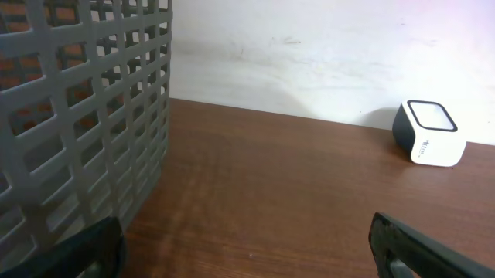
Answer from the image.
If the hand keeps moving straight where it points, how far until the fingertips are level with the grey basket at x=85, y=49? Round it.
Approx. 4 in.
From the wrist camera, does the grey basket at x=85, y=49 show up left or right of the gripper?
Left.
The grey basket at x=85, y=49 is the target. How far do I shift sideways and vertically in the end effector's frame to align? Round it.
4 in left and 2 in up.
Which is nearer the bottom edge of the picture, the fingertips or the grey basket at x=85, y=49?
The fingertips.
